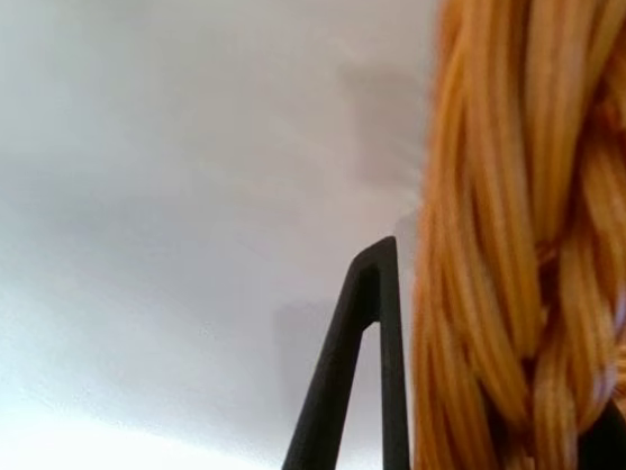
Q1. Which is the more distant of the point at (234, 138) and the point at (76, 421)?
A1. the point at (76, 421)

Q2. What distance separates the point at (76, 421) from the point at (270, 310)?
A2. approx. 0.058 meters

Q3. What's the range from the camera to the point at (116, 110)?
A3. approx. 0.145 meters

